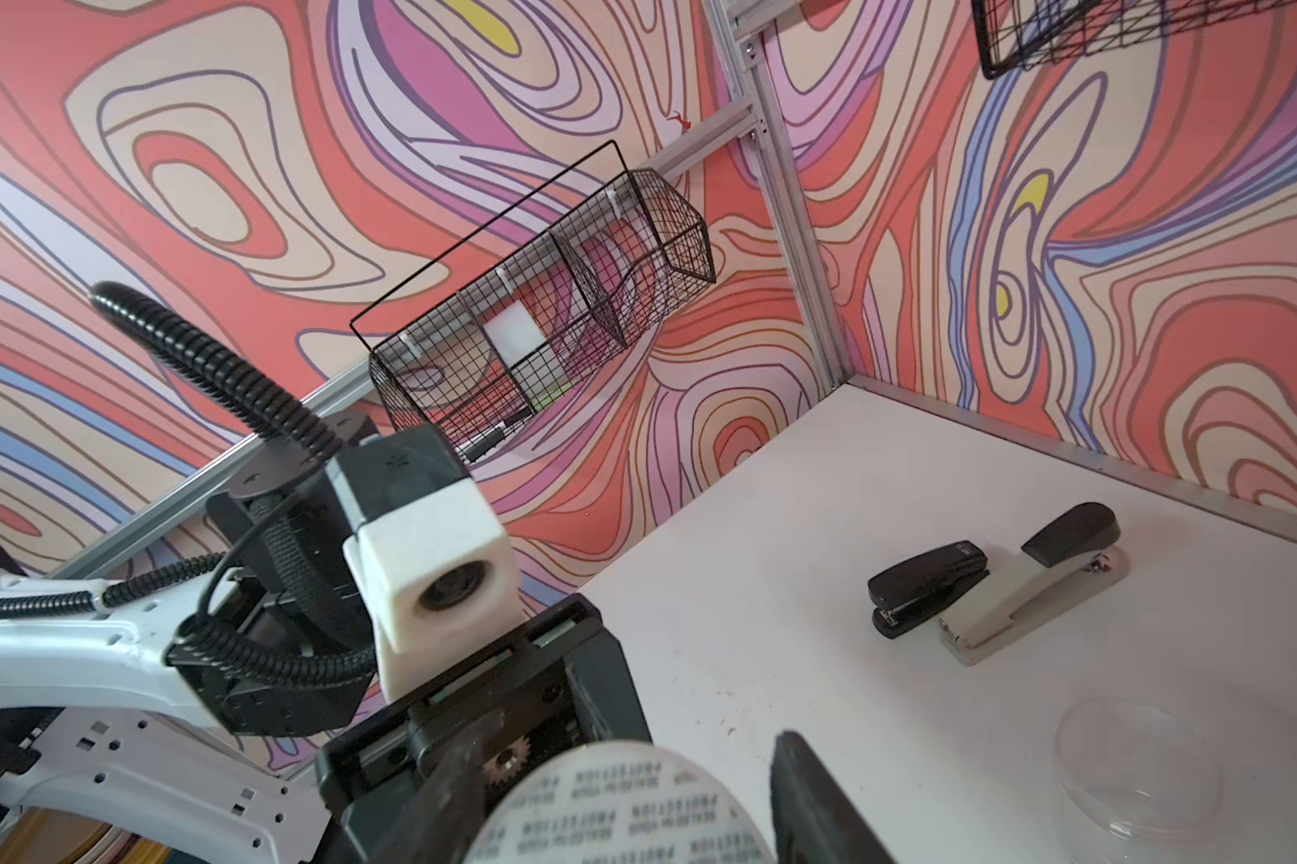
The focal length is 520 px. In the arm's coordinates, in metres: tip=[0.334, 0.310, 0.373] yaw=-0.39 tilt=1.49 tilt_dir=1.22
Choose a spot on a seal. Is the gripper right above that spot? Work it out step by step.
Seal: pixel (609, 842)
Where the gripper would land: (637, 764)
Offset right in the picture ≈ -0.002 m
Offset up in the picture ≈ -0.015 m
Picture right, in the arm's axes = (cos(yaw), sin(yaw)) = (cos(-0.39), sin(-0.39)) = (0.925, -0.380)
Picture up, in the arm's axes = (-sin(yaw), cos(yaw)) = (0.380, 0.925)
Move = offset right × picture right + offset up × picture up = -0.002 × (0.925, -0.380) + (-0.015) × (0.380, 0.925) = (-0.008, -0.013) m
New position = tip + move = (0.334, 0.310) + (-0.008, -0.013) = (0.326, 0.297) m
Length of the move = √((-0.008)² + (-0.013)²) = 0.015 m
Lined up (within 0.02 m)? 0.015 < 0.02, so yes
